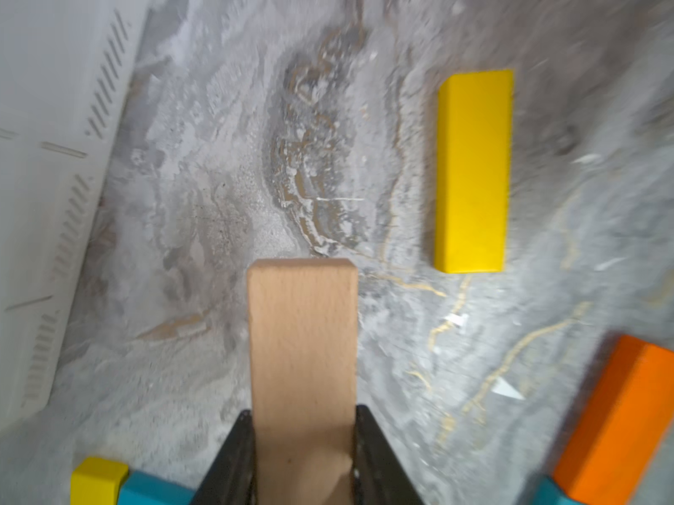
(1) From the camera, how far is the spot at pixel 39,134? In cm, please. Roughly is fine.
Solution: 10
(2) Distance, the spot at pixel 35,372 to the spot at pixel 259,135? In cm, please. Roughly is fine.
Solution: 18
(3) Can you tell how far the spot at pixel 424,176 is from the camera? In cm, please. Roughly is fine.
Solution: 16
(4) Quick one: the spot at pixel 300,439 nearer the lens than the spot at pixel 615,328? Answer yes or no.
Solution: yes
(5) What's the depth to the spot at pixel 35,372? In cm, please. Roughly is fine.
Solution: 14
